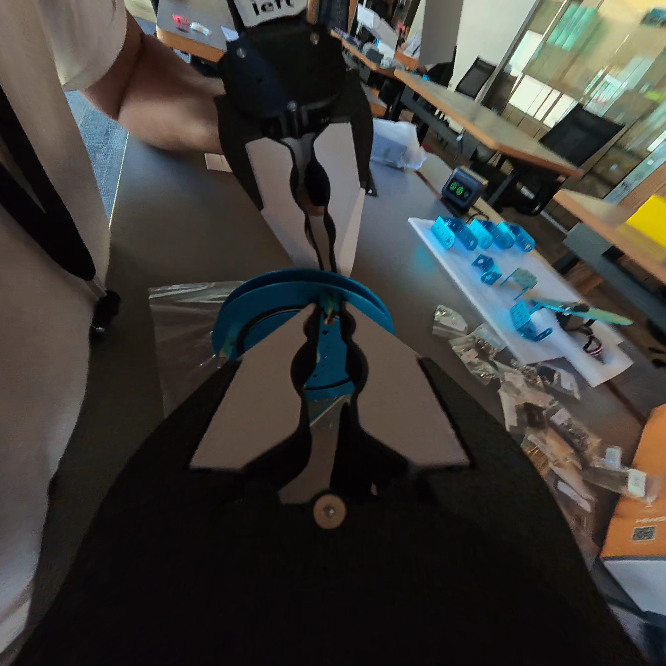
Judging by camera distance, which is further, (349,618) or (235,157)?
(235,157)

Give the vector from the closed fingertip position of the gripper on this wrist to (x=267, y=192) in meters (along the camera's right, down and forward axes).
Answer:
(-0.037, -0.067, 0.011)

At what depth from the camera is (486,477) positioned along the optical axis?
0.199 feet

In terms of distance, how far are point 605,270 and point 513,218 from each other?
8.420 ft

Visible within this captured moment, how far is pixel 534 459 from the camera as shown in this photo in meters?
0.265

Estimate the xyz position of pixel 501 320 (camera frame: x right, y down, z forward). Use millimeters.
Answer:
(238, -17, 395)

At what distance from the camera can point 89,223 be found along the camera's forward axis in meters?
0.205

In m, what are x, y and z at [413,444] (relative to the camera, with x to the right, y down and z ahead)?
(0.019, 0.027, 0.068)

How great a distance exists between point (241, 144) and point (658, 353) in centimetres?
230.4

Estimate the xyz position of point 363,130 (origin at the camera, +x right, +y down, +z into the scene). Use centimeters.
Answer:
(1.8, -12.0, 16.7)

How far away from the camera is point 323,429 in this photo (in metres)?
0.223

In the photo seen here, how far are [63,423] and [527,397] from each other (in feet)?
1.332

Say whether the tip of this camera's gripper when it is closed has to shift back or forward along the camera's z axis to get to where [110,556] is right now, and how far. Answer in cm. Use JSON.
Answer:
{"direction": "back", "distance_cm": 10.3}

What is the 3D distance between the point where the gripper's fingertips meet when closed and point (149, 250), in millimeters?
233

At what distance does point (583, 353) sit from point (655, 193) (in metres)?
2.393

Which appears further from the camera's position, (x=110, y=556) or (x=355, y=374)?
(x=355, y=374)

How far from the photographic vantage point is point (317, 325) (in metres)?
0.127

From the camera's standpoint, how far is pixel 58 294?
16.8cm

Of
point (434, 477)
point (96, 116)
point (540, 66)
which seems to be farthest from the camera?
point (540, 66)

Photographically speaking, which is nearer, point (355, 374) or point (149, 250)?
point (355, 374)

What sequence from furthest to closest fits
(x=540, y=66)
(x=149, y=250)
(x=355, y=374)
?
(x=540, y=66), (x=149, y=250), (x=355, y=374)

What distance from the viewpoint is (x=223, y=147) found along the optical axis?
16.4 cm

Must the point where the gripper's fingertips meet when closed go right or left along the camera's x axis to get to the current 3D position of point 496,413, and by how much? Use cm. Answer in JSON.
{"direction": "right", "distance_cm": 17.0}

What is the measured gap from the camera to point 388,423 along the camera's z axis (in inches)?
2.87

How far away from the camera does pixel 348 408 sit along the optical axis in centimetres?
24.0

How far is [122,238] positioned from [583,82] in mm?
5370

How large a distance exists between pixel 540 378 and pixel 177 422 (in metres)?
0.402
